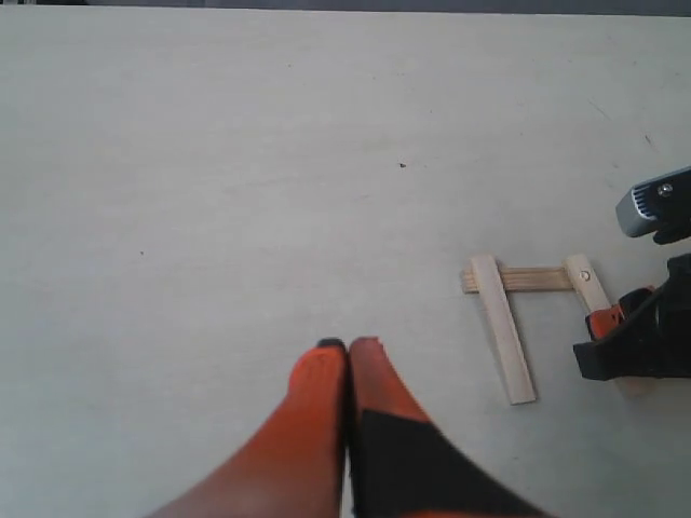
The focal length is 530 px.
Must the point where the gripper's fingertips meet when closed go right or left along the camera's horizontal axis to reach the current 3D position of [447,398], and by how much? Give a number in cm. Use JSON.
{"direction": "right", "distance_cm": 7.0}

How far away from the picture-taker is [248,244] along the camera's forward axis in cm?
40.3

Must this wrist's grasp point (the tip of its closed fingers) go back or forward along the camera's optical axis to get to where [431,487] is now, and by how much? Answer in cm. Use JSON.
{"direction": "back", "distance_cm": 5.5}

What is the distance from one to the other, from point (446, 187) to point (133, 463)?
1.027ft

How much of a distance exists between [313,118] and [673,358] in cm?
32.5

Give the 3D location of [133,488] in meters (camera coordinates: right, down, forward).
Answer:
(-0.122, 0.148, 0.313)

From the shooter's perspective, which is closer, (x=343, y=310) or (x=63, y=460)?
(x=63, y=460)

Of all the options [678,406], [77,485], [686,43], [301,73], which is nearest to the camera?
[77,485]

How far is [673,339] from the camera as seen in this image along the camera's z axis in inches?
11.67

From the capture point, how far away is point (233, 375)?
13.93 inches

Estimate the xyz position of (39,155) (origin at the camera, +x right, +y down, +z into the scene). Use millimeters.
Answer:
(-233, -60, 411)

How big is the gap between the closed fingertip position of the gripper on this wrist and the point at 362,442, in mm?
37

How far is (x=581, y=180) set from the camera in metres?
0.492

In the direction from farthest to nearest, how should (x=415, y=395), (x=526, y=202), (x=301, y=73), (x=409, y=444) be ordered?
(x=301, y=73) > (x=526, y=202) > (x=415, y=395) > (x=409, y=444)

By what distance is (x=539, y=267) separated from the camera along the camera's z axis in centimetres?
43.2

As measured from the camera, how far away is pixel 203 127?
0.451 metres

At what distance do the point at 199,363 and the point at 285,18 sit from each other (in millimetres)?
353

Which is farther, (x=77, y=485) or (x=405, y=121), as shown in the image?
(x=405, y=121)

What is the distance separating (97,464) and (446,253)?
0.923ft

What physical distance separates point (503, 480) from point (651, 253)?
246mm

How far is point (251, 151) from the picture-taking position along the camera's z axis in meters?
0.447

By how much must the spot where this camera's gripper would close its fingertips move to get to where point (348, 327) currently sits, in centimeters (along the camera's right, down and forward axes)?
(0.2, 3.5, 26.4)

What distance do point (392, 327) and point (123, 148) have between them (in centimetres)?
25.5

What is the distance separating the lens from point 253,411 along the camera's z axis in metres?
0.344

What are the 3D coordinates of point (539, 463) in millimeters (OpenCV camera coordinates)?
(131, 153, 359)

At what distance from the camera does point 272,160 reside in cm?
44.6

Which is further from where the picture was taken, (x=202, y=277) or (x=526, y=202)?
(x=526, y=202)
